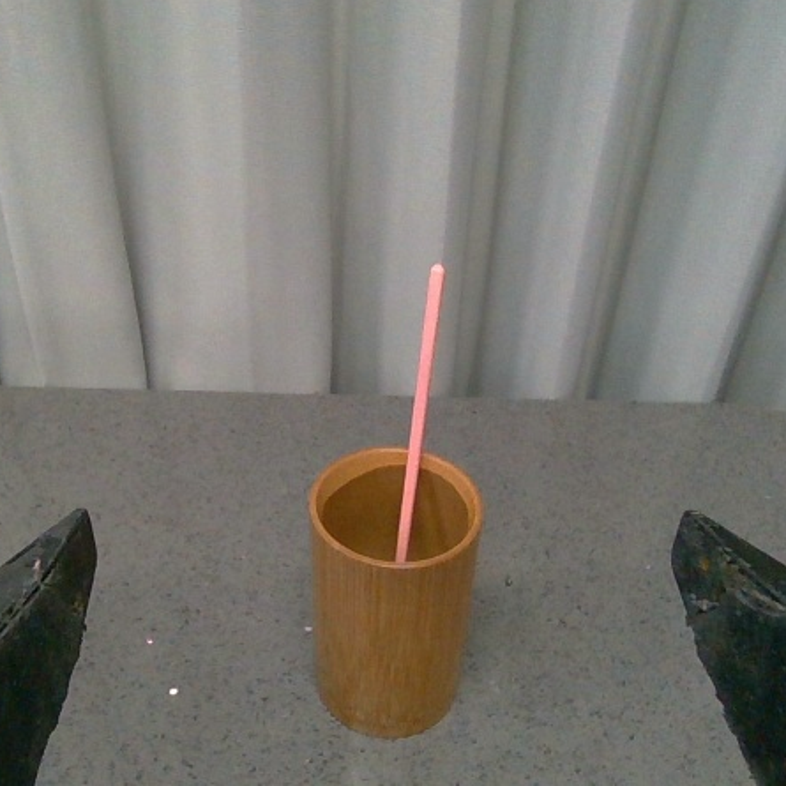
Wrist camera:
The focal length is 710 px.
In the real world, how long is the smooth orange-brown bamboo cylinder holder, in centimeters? Roughly 14.8 centimeters.
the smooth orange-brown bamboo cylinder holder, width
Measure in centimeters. The smooth orange-brown bamboo cylinder holder: about 7.2 centimeters.
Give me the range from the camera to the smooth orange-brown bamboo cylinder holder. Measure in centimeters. I'd estimate 31.3 centimeters.
